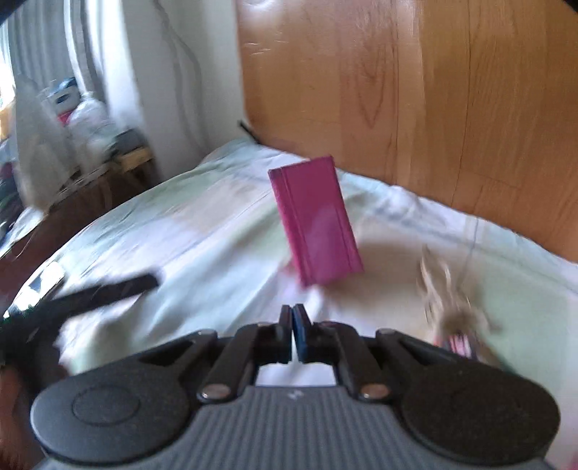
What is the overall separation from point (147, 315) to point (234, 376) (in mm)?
219

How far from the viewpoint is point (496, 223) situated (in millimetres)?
291

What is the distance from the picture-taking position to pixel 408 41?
8.79 inches

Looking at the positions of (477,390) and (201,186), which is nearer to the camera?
(477,390)

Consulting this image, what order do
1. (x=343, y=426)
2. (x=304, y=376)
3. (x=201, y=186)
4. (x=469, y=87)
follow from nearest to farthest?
(x=343, y=426) < (x=304, y=376) < (x=469, y=87) < (x=201, y=186)

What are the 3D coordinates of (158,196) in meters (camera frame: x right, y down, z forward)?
(-0.249, -0.097, 0.436)

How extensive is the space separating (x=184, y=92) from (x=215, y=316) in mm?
606

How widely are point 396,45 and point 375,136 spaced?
0.450 feet

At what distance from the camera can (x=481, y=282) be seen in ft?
0.723

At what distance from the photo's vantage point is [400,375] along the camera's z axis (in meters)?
0.063

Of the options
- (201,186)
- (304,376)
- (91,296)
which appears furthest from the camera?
(201,186)

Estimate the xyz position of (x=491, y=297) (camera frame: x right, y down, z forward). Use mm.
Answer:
(188, 45, 206)

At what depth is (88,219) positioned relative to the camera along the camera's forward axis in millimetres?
514

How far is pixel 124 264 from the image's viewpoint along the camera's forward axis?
0.305 meters

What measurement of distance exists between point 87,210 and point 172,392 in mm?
683

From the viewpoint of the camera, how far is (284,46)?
13.26 inches

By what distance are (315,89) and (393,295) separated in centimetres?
32.0

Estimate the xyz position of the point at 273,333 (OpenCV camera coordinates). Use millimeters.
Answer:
(-8, 30, 95)

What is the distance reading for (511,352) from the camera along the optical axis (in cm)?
16.0

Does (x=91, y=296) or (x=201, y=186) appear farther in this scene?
(x=201, y=186)

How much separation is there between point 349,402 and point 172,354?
0.180 feet

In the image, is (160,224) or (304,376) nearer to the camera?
(304,376)

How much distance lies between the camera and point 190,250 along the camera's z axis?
12.22 inches
